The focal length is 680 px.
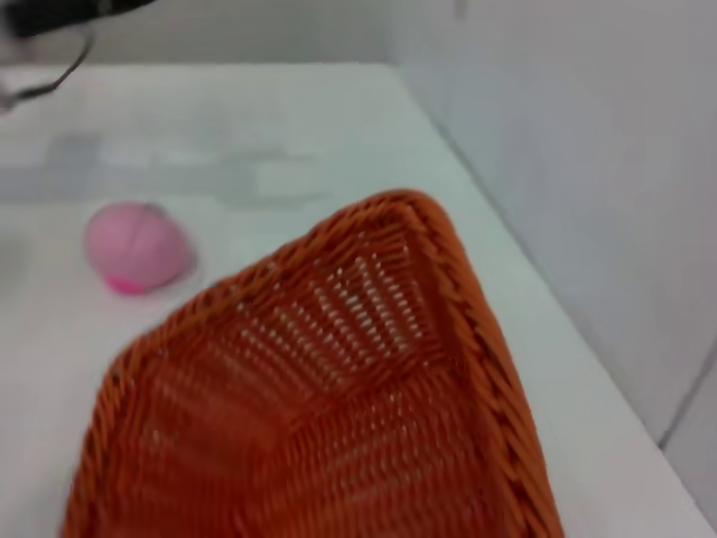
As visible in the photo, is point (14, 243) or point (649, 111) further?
point (14, 243)

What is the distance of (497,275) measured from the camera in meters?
0.551

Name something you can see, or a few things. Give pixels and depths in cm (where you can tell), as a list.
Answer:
- peach [132,246]: 48.4 cm
- basket [337,371]

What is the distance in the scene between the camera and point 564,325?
510mm

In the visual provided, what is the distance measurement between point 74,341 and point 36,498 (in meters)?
0.123

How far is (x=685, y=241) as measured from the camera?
0.368m

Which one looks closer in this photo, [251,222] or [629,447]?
[629,447]

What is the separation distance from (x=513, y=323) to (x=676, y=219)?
0.539 feet

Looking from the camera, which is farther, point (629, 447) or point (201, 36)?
point (201, 36)

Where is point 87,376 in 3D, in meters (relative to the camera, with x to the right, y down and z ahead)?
(-0.182, 0.069, 0.447)

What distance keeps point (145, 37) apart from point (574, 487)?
751mm

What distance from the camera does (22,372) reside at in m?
0.446

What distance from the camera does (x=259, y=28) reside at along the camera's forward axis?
90.5 centimetres

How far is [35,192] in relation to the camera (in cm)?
61.0

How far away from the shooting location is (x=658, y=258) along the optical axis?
1.287 feet

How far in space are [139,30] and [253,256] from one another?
46.9cm

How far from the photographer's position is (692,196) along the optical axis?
0.355 metres

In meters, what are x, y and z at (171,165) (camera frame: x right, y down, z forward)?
(-0.187, -0.101, 0.657)
